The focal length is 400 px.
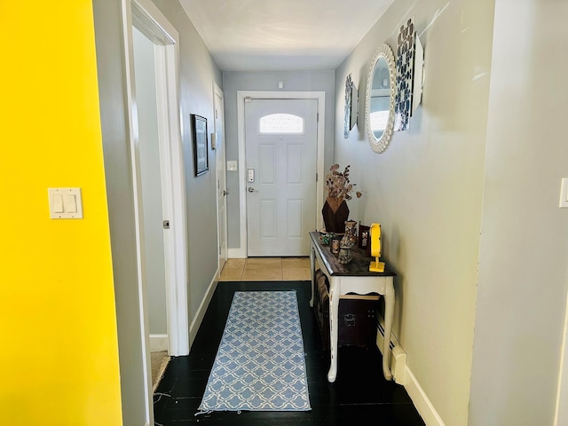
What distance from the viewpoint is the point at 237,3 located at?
2.49 meters

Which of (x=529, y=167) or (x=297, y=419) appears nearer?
(x=529, y=167)

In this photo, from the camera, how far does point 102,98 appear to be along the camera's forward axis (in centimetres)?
138

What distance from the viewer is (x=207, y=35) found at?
3162 millimetres

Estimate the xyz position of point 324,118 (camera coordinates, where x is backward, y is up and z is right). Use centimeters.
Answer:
(-469, 110, 47)

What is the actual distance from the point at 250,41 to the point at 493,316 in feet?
9.07

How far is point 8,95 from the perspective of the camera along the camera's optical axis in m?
1.34

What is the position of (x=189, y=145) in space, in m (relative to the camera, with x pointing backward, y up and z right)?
(-2.76, 0.47, -0.65)

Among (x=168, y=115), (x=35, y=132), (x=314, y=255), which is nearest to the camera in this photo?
(x=35, y=132)

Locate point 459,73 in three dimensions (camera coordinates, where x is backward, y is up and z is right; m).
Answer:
(-1.61, 0.56, 0.70)

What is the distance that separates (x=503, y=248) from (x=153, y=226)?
1.99m

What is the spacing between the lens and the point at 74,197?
4.55ft

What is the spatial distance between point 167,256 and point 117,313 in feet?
3.46

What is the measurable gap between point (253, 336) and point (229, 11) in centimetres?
221

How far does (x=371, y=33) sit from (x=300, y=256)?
2763 millimetres

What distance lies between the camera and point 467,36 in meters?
1.55

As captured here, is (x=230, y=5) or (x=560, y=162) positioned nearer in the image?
(x=560, y=162)

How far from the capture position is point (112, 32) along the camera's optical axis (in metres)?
1.47

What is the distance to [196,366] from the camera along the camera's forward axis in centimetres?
248

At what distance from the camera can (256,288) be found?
389 centimetres

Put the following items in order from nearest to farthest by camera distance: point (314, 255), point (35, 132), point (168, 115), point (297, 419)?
point (35, 132) < point (297, 419) < point (168, 115) < point (314, 255)

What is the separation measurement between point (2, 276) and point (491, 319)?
1.80 m

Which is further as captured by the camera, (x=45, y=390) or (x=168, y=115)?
(x=168, y=115)
